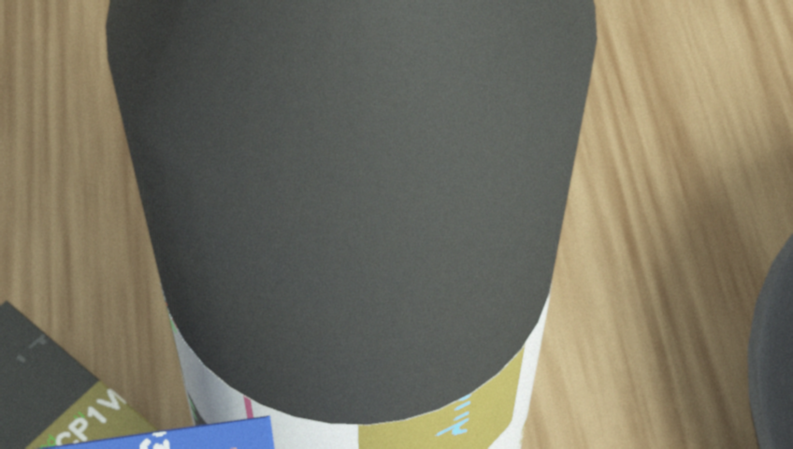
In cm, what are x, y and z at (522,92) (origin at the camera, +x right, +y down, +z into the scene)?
(2.1, -2.2, 24.8)

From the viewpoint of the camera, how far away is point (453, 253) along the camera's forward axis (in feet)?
0.860

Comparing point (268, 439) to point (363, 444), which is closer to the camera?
point (268, 439)

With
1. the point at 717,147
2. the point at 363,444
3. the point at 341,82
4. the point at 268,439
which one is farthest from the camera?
the point at 717,147

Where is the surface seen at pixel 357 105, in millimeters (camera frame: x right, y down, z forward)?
(-6, -19, 236)

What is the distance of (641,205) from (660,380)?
0.068 m

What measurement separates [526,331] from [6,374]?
20.3 centimetres

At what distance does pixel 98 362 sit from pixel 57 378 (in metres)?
0.036

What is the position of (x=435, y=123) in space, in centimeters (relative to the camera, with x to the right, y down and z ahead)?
(0.6, -1.6, 24.1)

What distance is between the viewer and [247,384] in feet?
1.015

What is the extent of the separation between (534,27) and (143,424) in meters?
0.242

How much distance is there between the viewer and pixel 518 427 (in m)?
0.368

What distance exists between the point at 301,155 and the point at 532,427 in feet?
0.849

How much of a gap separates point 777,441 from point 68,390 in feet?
0.699

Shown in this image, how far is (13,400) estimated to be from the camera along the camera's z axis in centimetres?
45.2

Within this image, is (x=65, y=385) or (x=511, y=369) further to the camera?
(x=65, y=385)

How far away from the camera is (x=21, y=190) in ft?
1.735

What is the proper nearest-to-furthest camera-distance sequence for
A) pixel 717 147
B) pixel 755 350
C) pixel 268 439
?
1. pixel 268 439
2. pixel 755 350
3. pixel 717 147

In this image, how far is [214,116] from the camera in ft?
0.800

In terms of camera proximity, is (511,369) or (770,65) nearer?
(511,369)

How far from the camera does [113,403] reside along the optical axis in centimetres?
45.2

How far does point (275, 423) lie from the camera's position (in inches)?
12.54

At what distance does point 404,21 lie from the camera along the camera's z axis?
0.231 m
